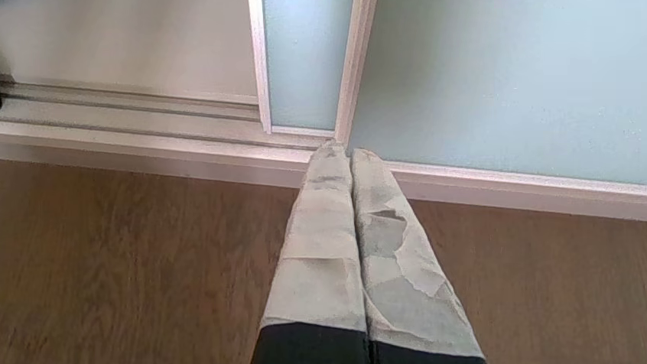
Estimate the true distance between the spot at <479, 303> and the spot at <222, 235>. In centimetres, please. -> 40.5 centimetres.
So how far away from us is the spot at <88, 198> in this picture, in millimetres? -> 756 millimetres.
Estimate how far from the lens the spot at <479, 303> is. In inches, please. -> 29.7 inches.
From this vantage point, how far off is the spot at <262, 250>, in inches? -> 29.4 inches.
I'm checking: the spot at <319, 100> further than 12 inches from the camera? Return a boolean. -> True
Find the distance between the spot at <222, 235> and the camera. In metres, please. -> 0.751 metres.
